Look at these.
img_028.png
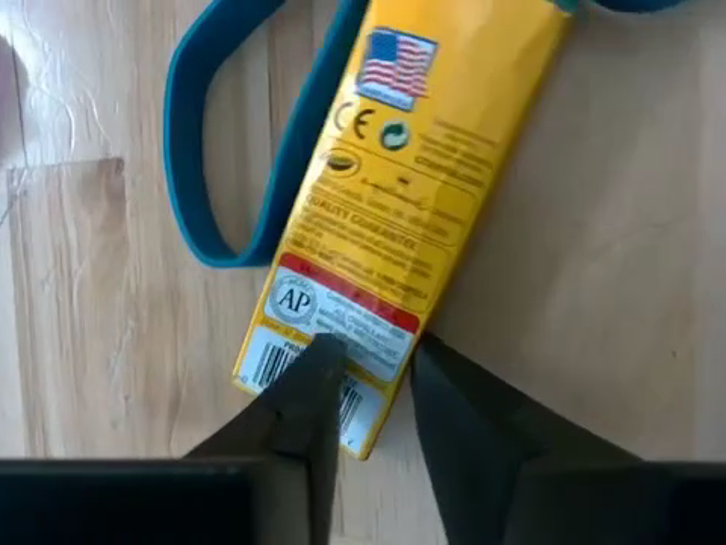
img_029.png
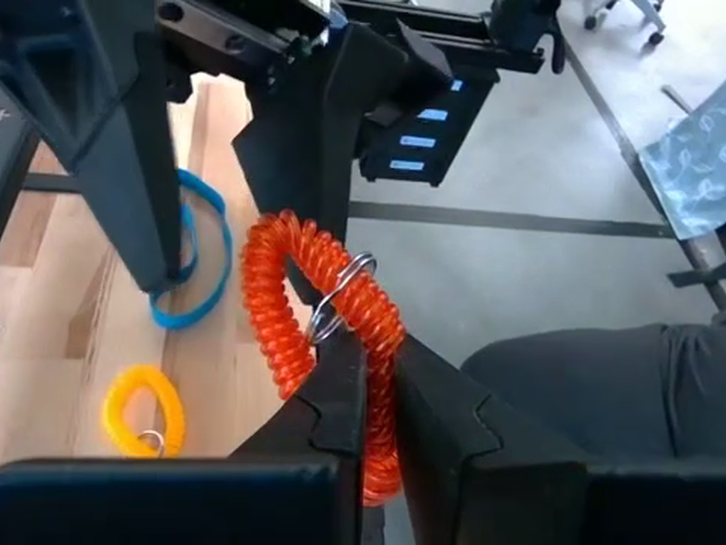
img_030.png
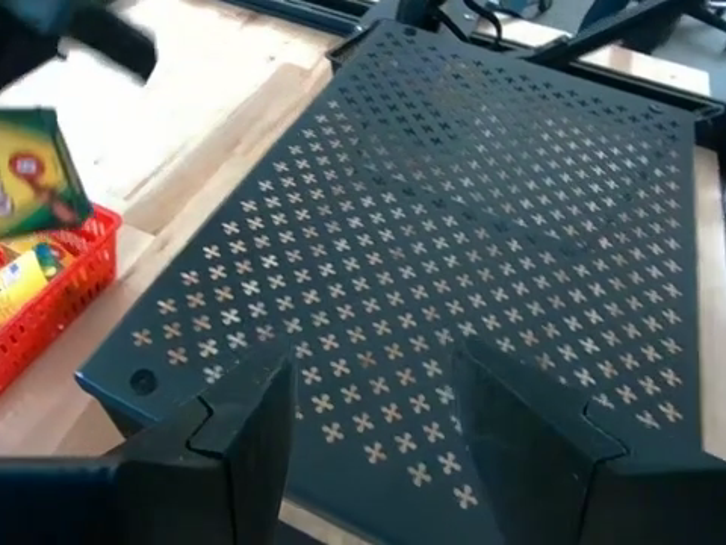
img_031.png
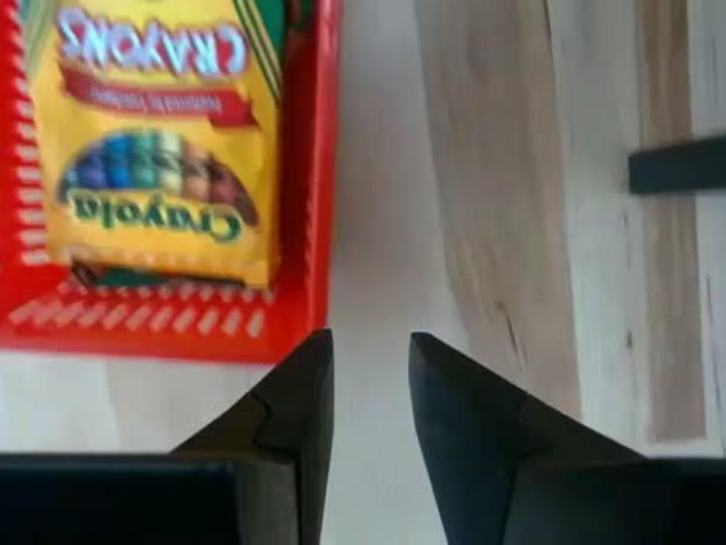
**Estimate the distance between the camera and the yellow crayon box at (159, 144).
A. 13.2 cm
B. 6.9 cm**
A. 13.2 cm

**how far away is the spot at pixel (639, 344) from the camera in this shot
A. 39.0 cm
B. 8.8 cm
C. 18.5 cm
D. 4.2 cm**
C. 18.5 cm

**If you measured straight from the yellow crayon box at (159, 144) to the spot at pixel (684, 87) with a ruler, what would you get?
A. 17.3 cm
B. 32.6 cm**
A. 17.3 cm

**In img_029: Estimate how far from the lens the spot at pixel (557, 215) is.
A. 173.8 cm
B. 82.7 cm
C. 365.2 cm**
A. 173.8 cm

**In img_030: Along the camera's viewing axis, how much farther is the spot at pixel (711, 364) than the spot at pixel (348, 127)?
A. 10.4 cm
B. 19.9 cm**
A. 10.4 cm

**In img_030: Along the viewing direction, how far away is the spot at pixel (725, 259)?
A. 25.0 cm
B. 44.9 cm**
B. 44.9 cm

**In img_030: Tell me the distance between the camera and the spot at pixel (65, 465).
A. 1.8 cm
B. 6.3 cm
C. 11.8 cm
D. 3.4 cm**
D. 3.4 cm

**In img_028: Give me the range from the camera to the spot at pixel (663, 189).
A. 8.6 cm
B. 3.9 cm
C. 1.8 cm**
A. 8.6 cm

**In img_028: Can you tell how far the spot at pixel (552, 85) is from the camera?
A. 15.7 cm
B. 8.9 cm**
B. 8.9 cm

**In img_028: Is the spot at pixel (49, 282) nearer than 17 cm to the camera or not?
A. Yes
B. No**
A. Yes

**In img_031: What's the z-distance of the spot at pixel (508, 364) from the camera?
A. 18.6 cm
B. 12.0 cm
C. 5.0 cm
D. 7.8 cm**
A. 18.6 cm

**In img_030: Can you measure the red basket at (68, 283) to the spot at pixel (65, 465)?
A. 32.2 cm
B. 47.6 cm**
A. 32.2 cm

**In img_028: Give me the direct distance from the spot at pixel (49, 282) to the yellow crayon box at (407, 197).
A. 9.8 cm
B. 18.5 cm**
A. 9.8 cm

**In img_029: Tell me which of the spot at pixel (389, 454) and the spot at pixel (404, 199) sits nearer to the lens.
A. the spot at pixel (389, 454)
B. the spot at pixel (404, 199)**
A. the spot at pixel (389, 454)

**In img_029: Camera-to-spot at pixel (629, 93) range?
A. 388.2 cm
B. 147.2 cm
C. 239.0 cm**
C. 239.0 cm

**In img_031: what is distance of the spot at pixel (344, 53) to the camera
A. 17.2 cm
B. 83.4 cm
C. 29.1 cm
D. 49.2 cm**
A. 17.2 cm

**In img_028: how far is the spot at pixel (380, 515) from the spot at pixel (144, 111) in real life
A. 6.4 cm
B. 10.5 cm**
B. 10.5 cm

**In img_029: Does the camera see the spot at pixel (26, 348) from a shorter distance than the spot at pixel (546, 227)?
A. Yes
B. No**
A. Yes

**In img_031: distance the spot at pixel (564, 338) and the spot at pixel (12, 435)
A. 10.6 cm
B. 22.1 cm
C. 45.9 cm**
B. 22.1 cm

